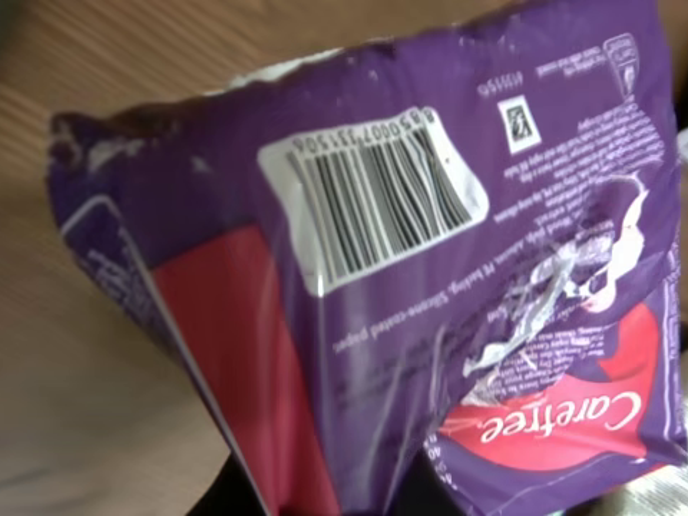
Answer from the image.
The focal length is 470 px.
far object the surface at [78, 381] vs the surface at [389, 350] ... the surface at [78, 381]
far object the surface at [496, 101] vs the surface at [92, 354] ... the surface at [92, 354]
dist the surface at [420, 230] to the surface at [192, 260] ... 3.5cm
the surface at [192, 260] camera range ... 6.5cm
